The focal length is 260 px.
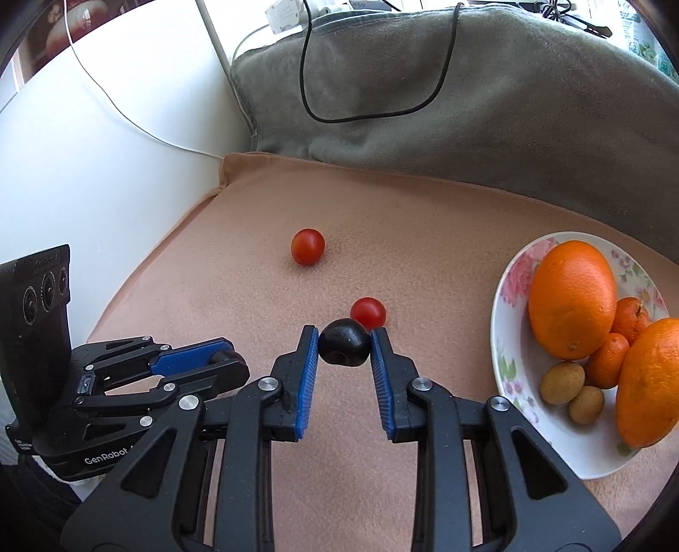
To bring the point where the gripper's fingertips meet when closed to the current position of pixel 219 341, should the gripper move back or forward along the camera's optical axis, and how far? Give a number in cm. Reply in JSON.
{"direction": "forward", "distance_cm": 2.5}

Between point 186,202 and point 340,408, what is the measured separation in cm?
38.1

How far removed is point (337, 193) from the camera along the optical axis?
29.6cm

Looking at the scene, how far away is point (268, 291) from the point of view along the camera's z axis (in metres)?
0.23

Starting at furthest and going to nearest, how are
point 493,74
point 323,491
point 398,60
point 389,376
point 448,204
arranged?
point 448,204 → point 398,60 → point 493,74 → point 323,491 → point 389,376

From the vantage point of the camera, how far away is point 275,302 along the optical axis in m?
0.22

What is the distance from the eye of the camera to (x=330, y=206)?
0.933 feet

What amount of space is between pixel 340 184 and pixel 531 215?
21.7 centimetres

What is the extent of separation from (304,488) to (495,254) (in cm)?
22.1

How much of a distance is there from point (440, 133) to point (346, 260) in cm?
14.3

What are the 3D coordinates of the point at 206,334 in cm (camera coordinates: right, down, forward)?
(-12.4, 6.1, 21.1)

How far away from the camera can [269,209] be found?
0.32 metres

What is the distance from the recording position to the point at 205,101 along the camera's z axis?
0.31m

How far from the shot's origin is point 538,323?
0.12 m

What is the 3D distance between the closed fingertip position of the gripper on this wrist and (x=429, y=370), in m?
0.07

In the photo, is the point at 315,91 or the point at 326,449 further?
the point at 315,91

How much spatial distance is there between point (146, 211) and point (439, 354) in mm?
413

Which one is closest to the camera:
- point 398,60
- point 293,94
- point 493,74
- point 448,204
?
point 493,74

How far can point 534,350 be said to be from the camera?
12.6 centimetres

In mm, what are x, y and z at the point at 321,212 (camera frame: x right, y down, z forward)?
(-22, -60, 281)

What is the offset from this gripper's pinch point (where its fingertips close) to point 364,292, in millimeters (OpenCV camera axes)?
(17, -17, 73)

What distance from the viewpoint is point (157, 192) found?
0.31 m

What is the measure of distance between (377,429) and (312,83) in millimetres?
325

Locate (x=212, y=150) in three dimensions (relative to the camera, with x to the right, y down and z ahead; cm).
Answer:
(-21.3, -19.3, 36.1)

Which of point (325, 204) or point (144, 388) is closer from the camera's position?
point (144, 388)

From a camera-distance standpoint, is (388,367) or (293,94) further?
(293,94)

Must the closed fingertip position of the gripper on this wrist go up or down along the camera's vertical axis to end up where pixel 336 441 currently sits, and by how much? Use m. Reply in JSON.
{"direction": "down", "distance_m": 0.069}
